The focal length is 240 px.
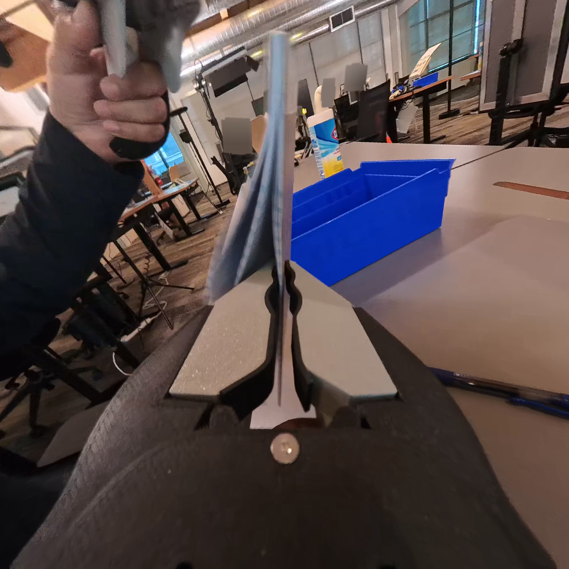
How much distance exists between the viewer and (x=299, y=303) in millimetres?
100

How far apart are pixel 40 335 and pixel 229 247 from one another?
176.8 centimetres

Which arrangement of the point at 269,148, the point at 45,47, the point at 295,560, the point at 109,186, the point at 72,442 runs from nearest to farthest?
1. the point at 295,560
2. the point at 269,148
3. the point at 109,186
4. the point at 72,442
5. the point at 45,47

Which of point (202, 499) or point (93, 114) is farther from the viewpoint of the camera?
point (93, 114)

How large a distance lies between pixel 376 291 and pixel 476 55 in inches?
300.49

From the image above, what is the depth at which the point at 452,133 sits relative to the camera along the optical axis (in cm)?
363.0

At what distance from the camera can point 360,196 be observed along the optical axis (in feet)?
1.767

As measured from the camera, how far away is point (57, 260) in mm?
297

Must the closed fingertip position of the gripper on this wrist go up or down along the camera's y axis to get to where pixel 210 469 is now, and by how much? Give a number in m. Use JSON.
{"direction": "down", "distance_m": 0.051}

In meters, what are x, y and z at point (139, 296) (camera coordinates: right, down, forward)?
(-1.622, 0.134, 2.670)

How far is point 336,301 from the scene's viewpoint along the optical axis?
9.9 centimetres

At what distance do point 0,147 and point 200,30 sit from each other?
380.1cm

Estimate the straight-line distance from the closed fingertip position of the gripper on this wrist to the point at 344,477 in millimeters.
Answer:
119

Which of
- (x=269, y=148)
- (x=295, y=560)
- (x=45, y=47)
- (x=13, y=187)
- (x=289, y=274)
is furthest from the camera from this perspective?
(x=45, y=47)

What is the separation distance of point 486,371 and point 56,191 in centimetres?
45.5

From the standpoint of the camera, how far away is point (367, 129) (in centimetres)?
204.9

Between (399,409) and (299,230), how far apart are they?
488 mm

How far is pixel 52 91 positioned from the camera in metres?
0.202

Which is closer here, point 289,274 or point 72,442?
point 289,274

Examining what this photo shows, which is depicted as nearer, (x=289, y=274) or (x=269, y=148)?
(x=269, y=148)

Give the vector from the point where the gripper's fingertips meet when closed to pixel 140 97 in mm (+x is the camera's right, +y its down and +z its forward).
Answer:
(-122, -145, 51)

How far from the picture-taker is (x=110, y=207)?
0.293 metres

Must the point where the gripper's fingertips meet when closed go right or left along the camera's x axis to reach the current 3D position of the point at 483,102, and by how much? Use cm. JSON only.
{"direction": "right", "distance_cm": 70.5}

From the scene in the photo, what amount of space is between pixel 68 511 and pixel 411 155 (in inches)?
39.96

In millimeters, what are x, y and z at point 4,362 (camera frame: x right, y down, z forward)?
(-1454, 406, 1238)

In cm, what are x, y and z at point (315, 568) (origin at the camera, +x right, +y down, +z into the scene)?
(0.5, 4.3, 3.6)

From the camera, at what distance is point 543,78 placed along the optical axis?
0.663 meters
